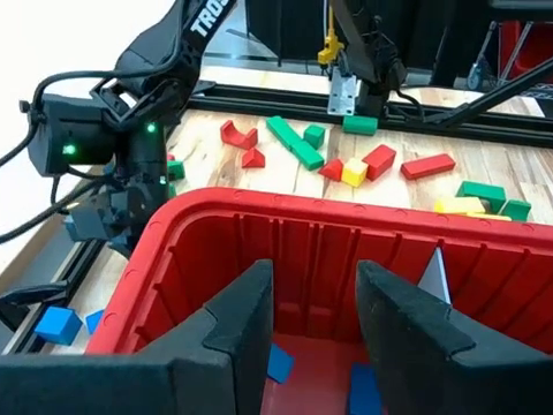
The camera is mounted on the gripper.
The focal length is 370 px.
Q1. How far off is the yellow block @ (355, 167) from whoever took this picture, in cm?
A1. 59.1cm.

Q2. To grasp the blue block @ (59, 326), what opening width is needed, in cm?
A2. About 4.1cm.

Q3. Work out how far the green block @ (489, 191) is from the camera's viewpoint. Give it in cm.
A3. Looks like 56.1cm.

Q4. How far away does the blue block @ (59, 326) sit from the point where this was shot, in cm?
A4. 40.2cm from the camera.

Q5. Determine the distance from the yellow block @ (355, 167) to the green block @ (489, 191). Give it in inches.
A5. 8.0in

